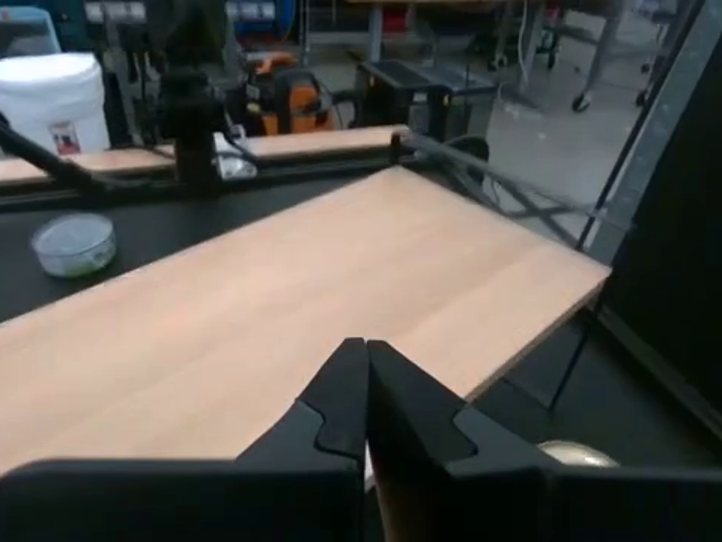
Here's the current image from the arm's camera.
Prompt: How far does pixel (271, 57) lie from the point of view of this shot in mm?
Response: Depth: 2218 mm.

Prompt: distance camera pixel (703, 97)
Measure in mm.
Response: The camera is 1178 mm from pixel (703, 97).

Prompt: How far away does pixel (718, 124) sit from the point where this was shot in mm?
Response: Around 1154 mm.

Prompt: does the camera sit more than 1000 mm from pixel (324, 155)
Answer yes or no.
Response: No.

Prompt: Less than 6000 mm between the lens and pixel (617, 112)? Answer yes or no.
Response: Yes.

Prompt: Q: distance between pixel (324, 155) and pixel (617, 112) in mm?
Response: ~3450 mm

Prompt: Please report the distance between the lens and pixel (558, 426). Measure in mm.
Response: Approximately 406 mm.

